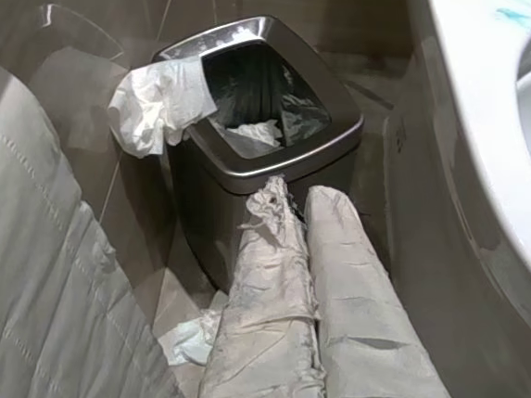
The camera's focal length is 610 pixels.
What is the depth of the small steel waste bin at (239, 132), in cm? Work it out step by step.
True size ~ 21.5 cm
Edge pixels: (174, 187), (324, 63)
Apparent size = sqrt((324 - 174)**2 + (187 - 63)**2) = 195 px
Depth = focal length * true size / apparent size = 610 * 21.5 / 195 = 67.3 cm
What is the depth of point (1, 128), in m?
0.213
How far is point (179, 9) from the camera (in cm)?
83.6
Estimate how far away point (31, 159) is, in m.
0.228
